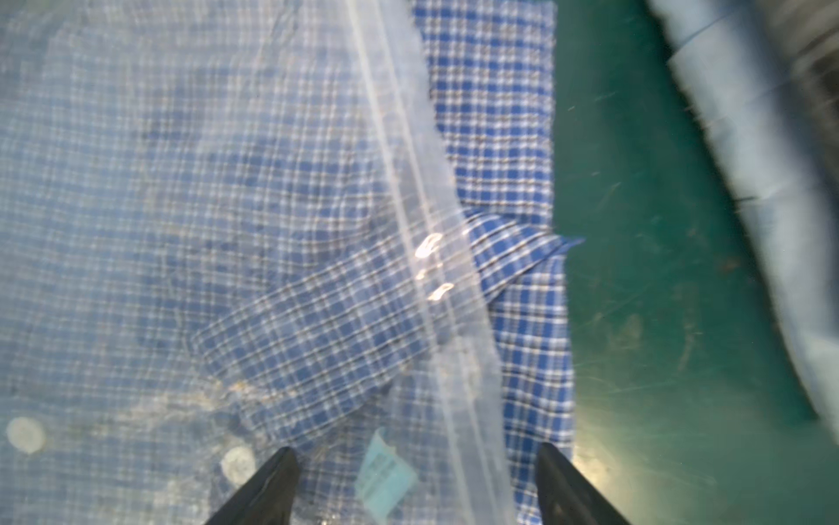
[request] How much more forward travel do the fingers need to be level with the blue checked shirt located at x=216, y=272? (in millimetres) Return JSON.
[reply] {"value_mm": 33}
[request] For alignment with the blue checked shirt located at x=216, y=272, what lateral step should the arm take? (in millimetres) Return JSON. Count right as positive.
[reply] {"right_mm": -73}
